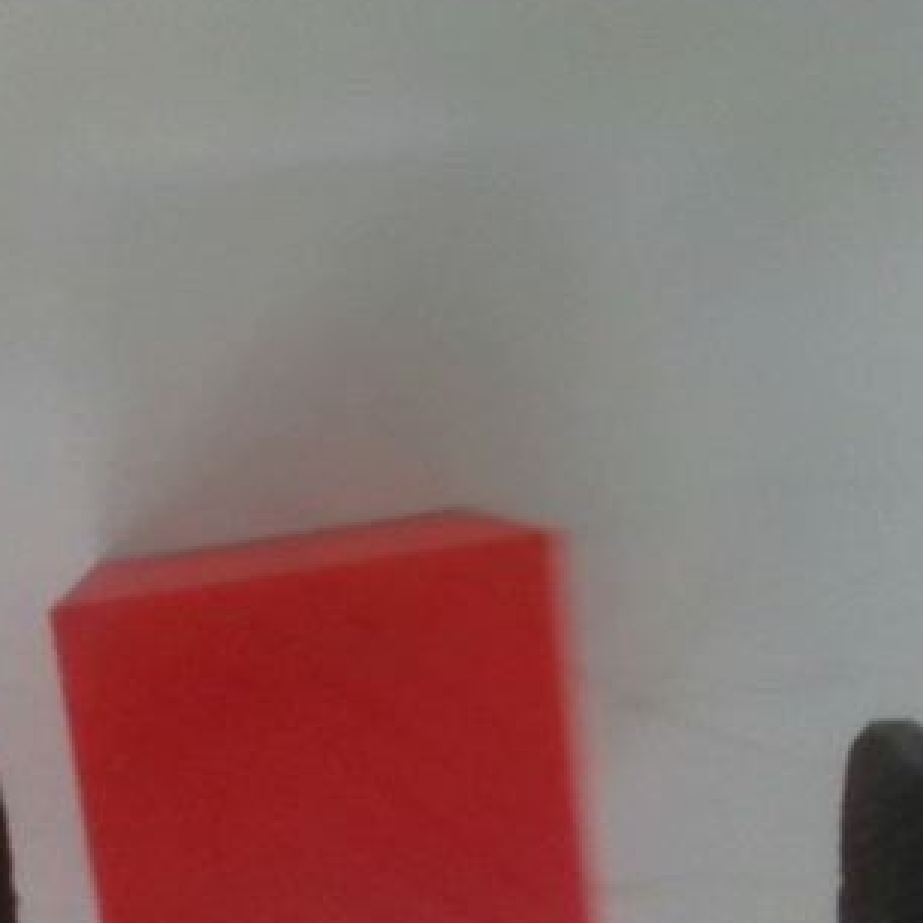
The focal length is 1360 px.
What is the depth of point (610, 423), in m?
0.182
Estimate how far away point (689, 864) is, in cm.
18.7
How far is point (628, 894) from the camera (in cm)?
18.7
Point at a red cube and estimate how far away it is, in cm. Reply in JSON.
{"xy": [324, 770], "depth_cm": 14.4}
